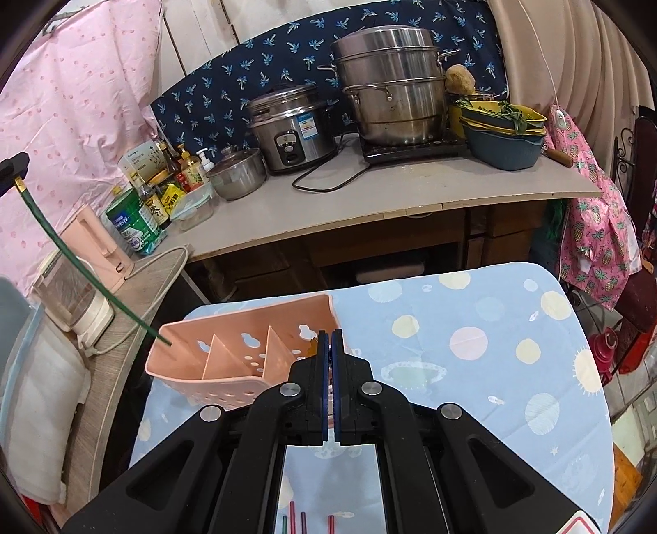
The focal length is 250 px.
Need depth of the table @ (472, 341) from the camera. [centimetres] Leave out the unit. 26.3
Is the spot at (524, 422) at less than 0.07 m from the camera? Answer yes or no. No
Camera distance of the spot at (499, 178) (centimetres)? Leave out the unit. 44.9
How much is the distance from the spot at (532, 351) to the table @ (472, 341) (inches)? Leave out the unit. 3.2
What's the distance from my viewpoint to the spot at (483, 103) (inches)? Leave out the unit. 19.1
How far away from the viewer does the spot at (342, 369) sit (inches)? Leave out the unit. 3.6
